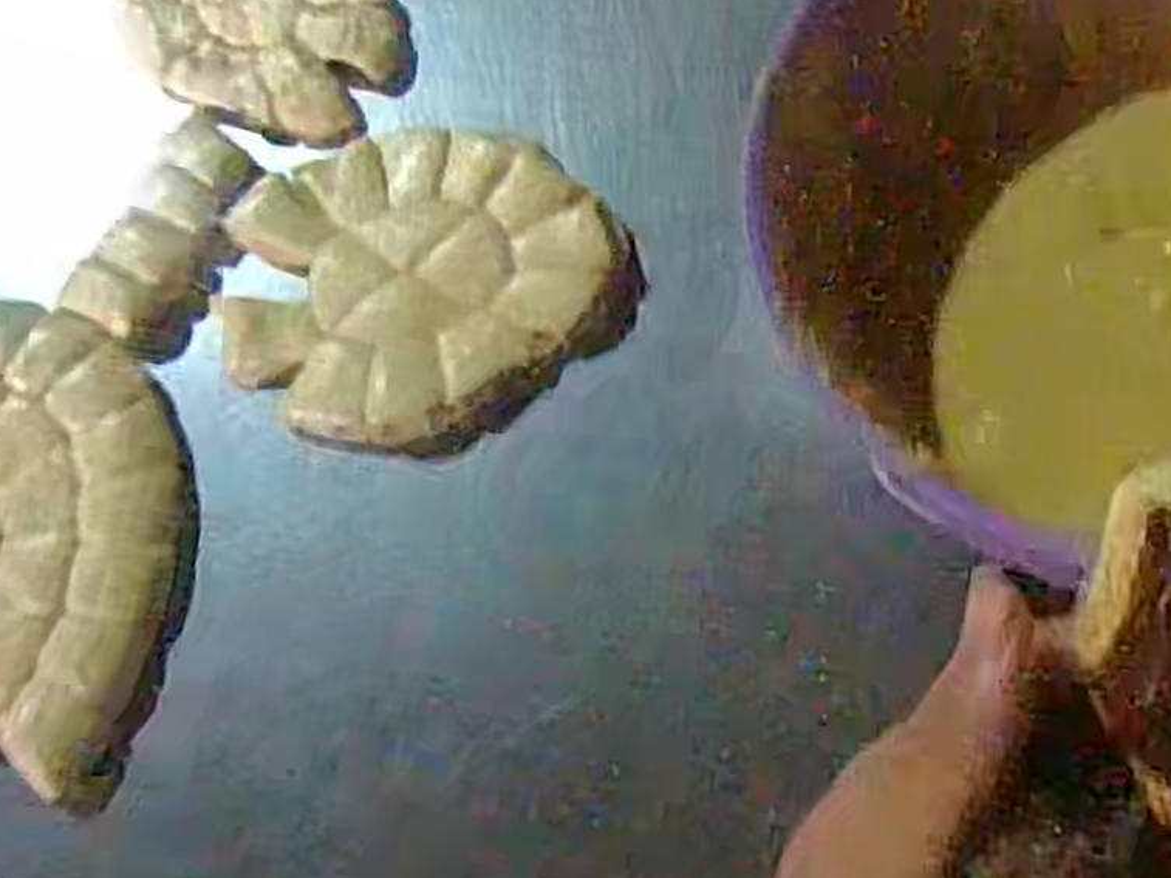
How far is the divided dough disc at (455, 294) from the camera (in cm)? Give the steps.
Edges: (217, 299), (642, 299)
True span: about 19.5 cm
Apparent span = 642 - 217 = 425 px
Focal length: about 1210 px
Depth = focal length * true span / apparent span = 1210 * 19.5 / 425 = 55.5 cm
